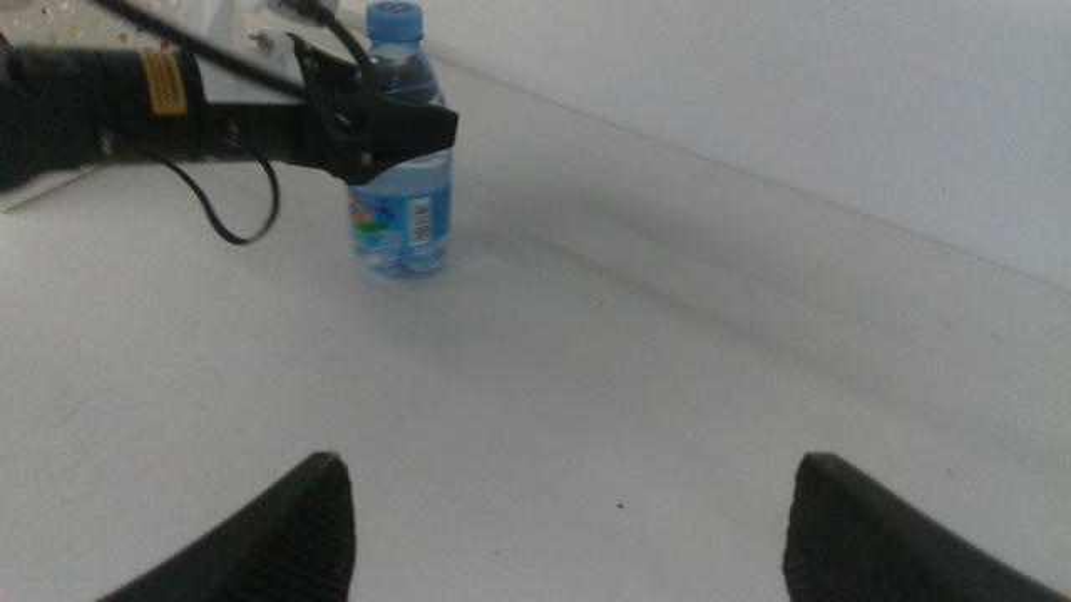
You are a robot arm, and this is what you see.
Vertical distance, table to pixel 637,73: 0.046 metres
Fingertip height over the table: 0.244 metres
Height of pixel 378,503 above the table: 0.000 metres
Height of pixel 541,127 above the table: 0.000 metres
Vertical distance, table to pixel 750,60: 0.087 metres
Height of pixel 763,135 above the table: 0.031 metres
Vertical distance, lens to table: 0.348 metres
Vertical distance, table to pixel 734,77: 0.070 metres
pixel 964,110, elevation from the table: 0.098 metres
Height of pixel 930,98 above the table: 0.100 metres
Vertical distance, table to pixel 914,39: 0.136 metres
